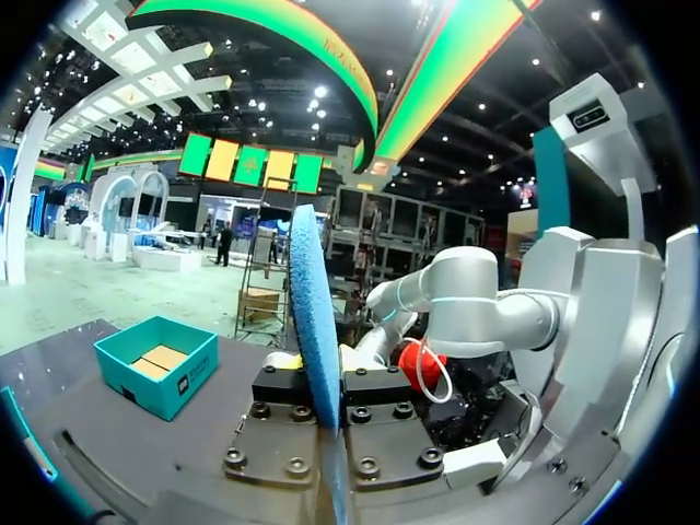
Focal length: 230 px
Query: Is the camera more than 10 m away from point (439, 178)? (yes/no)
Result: No.
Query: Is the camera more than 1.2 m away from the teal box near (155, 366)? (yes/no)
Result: No.
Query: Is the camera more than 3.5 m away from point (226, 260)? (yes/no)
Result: Yes.
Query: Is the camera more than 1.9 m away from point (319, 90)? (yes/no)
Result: Yes.
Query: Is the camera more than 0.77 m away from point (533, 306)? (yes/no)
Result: No.
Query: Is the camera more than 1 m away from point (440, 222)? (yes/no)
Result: Yes.
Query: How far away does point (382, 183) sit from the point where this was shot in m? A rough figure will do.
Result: 6.9 m.
